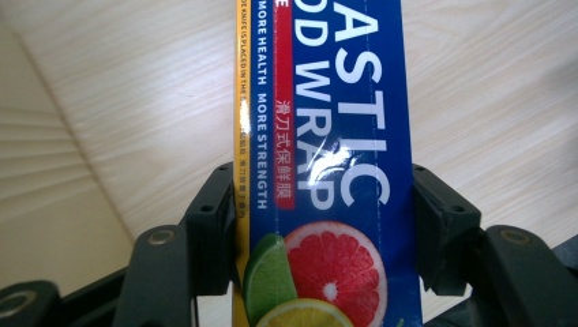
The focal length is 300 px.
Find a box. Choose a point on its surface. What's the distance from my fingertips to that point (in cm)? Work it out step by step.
Where the fingertips would meet: pixel (314, 183), depth ≈ 11.4 cm
Box: pixel (323, 180), depth ≈ 8.6 cm
Ahead = object depth - fingertip depth = 8.6 - 11.4 = -2.8 cm
Right of the fingertips ≈ 0.0 cm
Down from the fingertips ≈ -0.3 cm
Total distance = sqrt(ahead^2 + right^2 + down^2) = sqrt((-2.8)^2 + 0.0^2 + (-0.3)^2) = 2.8 cm
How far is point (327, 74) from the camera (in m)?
0.092
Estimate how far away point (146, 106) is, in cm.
21.9
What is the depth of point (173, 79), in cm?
22.0
